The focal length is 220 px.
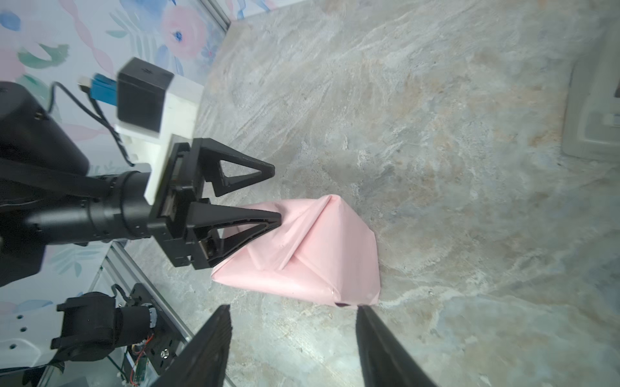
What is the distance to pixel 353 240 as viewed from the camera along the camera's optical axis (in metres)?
0.201

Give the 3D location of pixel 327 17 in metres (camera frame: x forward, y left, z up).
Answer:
(0.465, -0.073, 0.354)

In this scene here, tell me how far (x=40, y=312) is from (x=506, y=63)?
70.3 cm

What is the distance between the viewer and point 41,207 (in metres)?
0.170

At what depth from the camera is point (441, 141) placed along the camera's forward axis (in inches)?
11.06

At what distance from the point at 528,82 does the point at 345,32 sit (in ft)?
0.991

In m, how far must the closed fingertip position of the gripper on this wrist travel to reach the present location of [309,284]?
0.077

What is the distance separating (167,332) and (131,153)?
1.230ft

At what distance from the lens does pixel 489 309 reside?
21.3 centimetres

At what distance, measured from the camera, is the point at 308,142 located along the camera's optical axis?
0.389m

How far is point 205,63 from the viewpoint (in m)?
0.723

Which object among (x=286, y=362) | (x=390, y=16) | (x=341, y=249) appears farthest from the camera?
(x=390, y=16)

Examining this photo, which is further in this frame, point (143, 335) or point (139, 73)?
point (143, 335)

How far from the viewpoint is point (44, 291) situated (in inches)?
21.18

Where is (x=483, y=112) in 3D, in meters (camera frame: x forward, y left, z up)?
(0.267, -0.235, 0.093)

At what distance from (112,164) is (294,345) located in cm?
62.5

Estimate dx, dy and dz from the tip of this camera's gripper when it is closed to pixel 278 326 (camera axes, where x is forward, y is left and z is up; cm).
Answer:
(21.9, 2.1, -12.9)

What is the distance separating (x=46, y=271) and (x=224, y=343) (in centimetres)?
74.6

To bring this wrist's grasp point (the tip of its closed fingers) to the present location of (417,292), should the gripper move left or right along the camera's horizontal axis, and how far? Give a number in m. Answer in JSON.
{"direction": "right", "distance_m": 0.142}

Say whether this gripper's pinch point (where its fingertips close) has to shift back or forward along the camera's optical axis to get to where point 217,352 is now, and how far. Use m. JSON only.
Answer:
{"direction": "back", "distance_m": 0.019}

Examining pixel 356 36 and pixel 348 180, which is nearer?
pixel 348 180

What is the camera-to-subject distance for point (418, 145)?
0.294 meters

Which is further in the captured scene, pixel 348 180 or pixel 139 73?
pixel 348 180

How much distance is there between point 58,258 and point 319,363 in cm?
68.3

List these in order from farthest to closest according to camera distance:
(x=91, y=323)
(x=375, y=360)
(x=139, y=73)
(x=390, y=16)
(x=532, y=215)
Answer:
(x=390, y=16) > (x=91, y=323) > (x=532, y=215) > (x=139, y=73) > (x=375, y=360)

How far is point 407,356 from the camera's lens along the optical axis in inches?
2.63

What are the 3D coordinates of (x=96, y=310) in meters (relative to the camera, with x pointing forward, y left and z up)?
(0.349, 0.318, -0.177)
